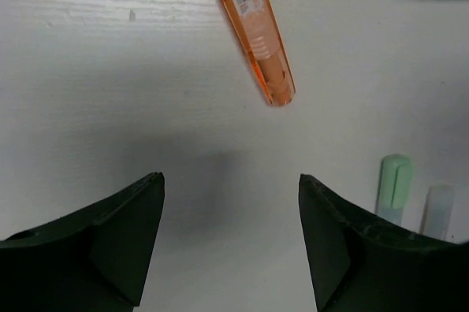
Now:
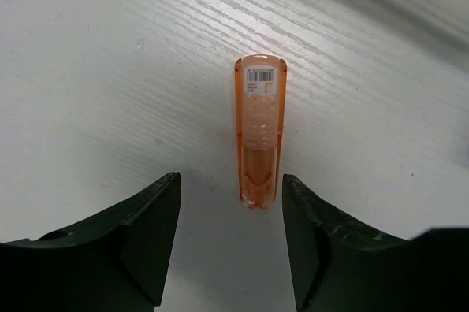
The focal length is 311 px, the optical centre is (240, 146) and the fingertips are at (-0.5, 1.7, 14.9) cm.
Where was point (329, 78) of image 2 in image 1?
out of view
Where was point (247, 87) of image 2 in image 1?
[240, 10]
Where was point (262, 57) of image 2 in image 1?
out of view
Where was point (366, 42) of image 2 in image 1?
out of view
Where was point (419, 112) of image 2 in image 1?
out of view
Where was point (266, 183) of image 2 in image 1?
[285, 80]
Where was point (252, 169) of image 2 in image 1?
[270, 73]
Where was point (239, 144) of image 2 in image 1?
[252, 60]
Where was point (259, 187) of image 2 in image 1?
[281, 86]
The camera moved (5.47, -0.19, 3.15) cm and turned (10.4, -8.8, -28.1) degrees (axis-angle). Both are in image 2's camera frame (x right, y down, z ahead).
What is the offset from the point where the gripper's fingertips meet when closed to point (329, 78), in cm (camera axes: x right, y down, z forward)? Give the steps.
Same point in image 1: out of view, so can't triangulate
Depth ≈ 17.0 cm
Right of the camera = (x - centre x) * depth / focal length = (329 - 240) * 17.0 / 311 = 4.9 cm
Down from the camera = (y - centre y) * depth / focal length = (78 - 146) * 17.0 / 311 = -3.7 cm
From the fingertips = (right, down, depth) - fingertips = (4.9, -3.7, 17.0) - (-0.5, 1.7, 14.9) = (5.4, -5.4, 2.1) cm
Between the fingers? no
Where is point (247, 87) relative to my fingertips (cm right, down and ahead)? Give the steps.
Same point in image 1: (240, 10)
Lens distortion: small
With the camera's turn undone = (240, 10) rotated by (-10.4, 8.8, 28.1) degrees = (334, 95)
Parallax in x = 334 - 247 = 87 px
Pixels from centre = 334 - 240 = 94 px
Depth = (focal length * move right - pixels from centre * move ahead) / parallax = (311 * 5.47 - 94 * 3.15) / 87 = (1701.17 - 296.1) / 87 = 1405.07 / 87 = 16.2 cm
Right of the camera = (x - centre x) * depth / focal length = (247 - 240) * 16.2 / 311 = 0.4 cm
Down from the camera = (y - centre y) * depth / focal length = (87 - 146) * 16.2 / 311 = -3.1 cm
From the fingertips = (right, down, depth) - fingertips = (0.4, -3.1, 16.2) - (-0.5, 1.7, 14.9) = (0.9, -4.8, 1.3) cm
Between the fingers? no
